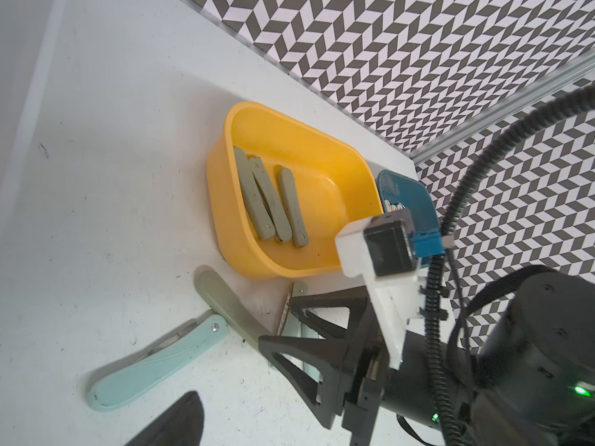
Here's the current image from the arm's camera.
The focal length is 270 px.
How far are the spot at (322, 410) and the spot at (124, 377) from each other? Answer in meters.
approx 0.14 meters
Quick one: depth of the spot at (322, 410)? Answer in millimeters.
Close to 191 millimeters.
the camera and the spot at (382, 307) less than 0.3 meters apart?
yes
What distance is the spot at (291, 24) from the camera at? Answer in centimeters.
43 centimeters or so.
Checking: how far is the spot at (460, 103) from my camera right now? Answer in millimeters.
I'd estimate 660 millimeters.
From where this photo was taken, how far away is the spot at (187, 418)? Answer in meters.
The spot at (187, 418) sits about 0.08 meters away.
